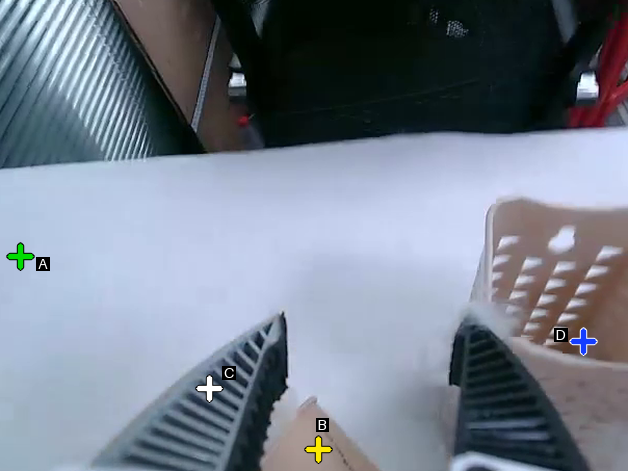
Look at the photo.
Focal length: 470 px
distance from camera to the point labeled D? 27.4 centimetres
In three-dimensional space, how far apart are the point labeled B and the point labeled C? 17.7 centimetres
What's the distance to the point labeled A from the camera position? 42.3 centimetres
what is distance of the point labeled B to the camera 25.1 centimetres
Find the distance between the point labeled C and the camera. 9.7 centimetres
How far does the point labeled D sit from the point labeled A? 44.8 centimetres
